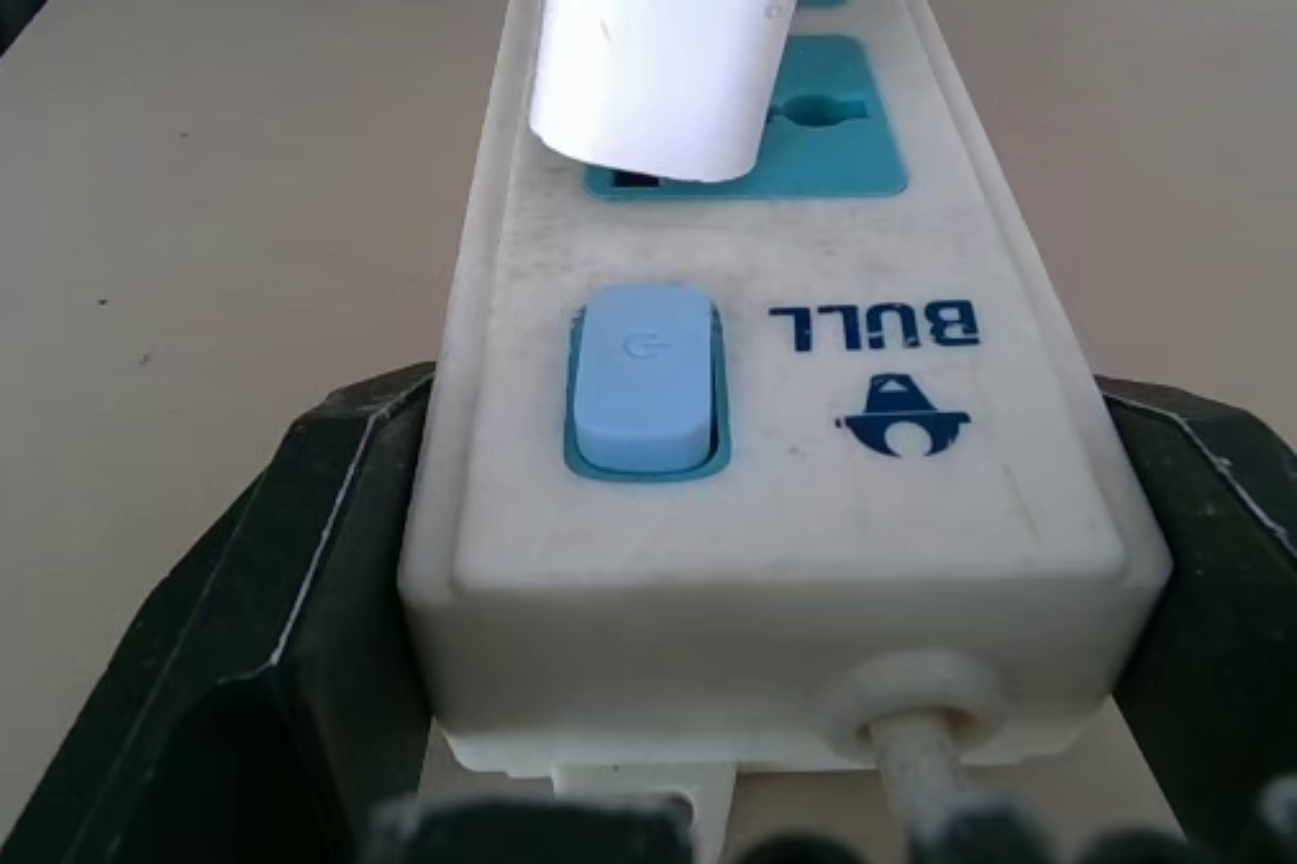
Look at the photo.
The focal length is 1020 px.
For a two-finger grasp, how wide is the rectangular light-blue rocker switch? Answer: 1.1cm
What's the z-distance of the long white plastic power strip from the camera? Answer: 7.6cm
